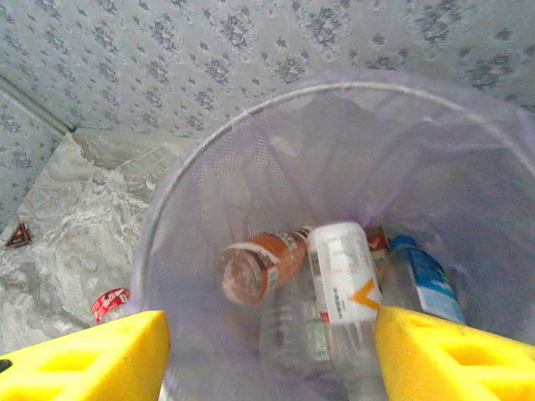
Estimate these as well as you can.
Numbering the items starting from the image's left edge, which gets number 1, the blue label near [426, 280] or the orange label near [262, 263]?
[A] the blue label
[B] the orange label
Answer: B
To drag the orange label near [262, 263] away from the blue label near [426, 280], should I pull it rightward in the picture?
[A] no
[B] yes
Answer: A
